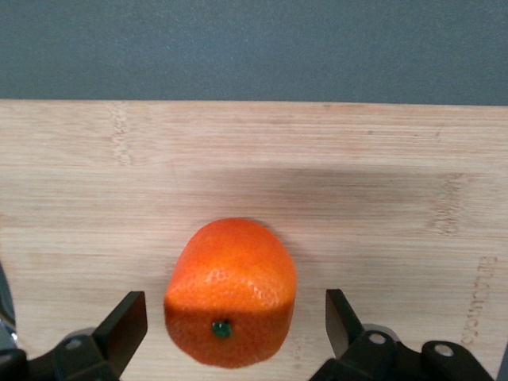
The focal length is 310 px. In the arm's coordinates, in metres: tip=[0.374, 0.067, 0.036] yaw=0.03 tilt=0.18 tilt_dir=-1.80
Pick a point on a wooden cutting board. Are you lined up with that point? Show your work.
Wooden cutting board: pixel (383, 198)
Where the gripper would land: (237, 310)
Gap right in the image ~ 0.082 m
Gap up in the image ~ 0.055 m
Image right, in the arm's axes = (cos(yaw), sin(yaw)) = (cos(0.03), sin(0.03)) = (1.000, 0.030)
Image up, in the arm's axes = (-sin(yaw), cos(yaw)) = (-0.030, 1.000)
Move = gap right * image right + gap up * image up = 0.082 * (1.000, 0.030) + 0.055 * (-0.030, 1.000) = (0.080, 0.057) m
Goal = tip + move = (0.374, 0.067) + (0.080, 0.057) = (0.454, 0.124) m
Distance to move = sqrt(0.080**2 + 0.057**2) = 0.098 m
Lined up (within 0.02 m)? 0.098 >= 0.02, so no
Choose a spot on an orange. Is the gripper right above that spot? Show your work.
Orange: pixel (232, 290)
Where the gripper would land: (237, 310)
Gap right in the image ~ 0.002 m
Gap up in the image ~ 0.029 m
Image right, in the arm's axes = (cos(yaw), sin(yaw)) = (cos(0.03), sin(0.03)) = (1.000, 0.030)
Image up, in the arm's axes = (-sin(yaw), cos(yaw)) = (-0.030, 1.000)
Move = gap right * image right + gap up * image up = 0.002 * (1.000, 0.030) + 0.029 * (-0.030, 1.000) = (0.001, 0.029) m
Goal = tip + move = (0.374, 0.067) + (0.001, 0.029) = (0.375, 0.096) m
Distance to move = sqrt(0.001**2 + 0.029**2) = 0.029 m
Lined up (within 0.02 m)? 0.029 >= 0.02, so no
